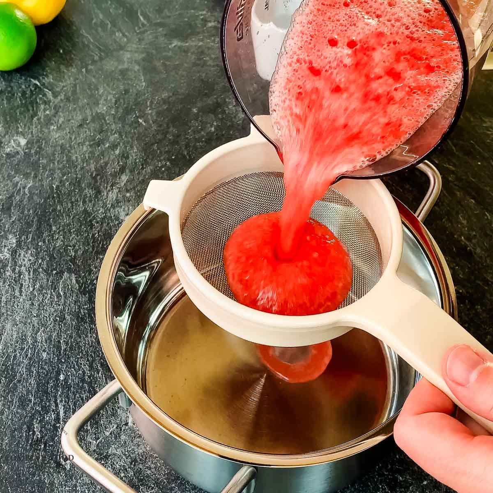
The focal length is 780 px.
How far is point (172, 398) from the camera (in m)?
0.431
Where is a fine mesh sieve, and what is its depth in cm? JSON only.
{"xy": [270, 199], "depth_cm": 45.0}
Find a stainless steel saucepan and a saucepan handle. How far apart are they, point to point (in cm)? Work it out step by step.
Stainless steel saucepan: at (230, 378), depth ≈ 44.2 cm
Saucepan handle: at (431, 190), depth ≈ 45.6 cm
Gap across the image ≈ 16.0 cm
Depth gap = 45.6 − 44.2 = 1.4 cm
Straight-line distance = √(gap across the image² + depth gap²) = √(16.0² + 1.4²) = 16.1 cm
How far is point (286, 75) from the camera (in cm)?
38.4
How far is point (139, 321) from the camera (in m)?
0.454
